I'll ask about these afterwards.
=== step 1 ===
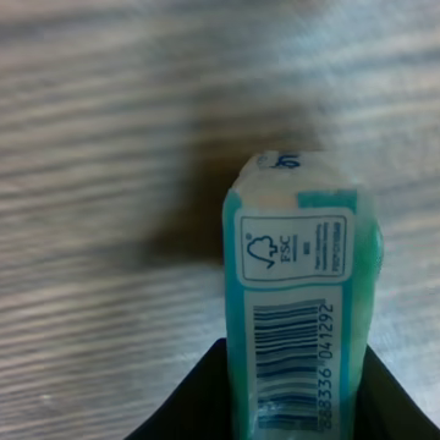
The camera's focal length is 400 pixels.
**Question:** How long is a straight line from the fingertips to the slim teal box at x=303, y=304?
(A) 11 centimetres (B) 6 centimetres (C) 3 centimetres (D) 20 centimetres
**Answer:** C

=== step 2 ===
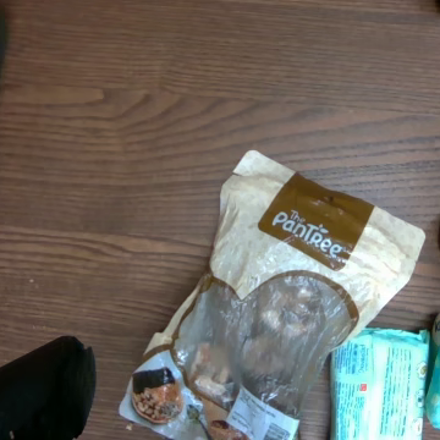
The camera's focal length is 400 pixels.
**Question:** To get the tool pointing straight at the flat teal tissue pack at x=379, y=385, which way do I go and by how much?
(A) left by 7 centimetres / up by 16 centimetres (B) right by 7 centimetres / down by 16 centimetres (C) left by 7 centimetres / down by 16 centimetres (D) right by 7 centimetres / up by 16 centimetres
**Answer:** B

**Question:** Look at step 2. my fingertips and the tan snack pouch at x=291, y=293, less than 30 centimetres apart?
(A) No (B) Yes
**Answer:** B

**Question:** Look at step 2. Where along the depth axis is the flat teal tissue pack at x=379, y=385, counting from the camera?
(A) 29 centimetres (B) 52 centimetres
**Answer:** A

